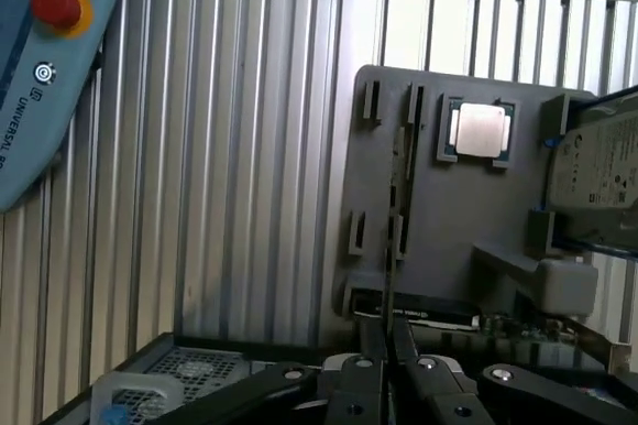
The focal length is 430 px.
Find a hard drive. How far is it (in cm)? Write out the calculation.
Location: (624, 187)
Edge pixels: (624, 90), (624, 253)
Size in the image = 253 - 90 = 163 px
Real size: about 10.6 cm
Depth = focal length * real size / size in the image = 430 * 10.6 / 163 = 28.0 cm
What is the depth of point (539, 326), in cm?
32.4
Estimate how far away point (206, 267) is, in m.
0.375
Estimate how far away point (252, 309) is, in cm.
37.8
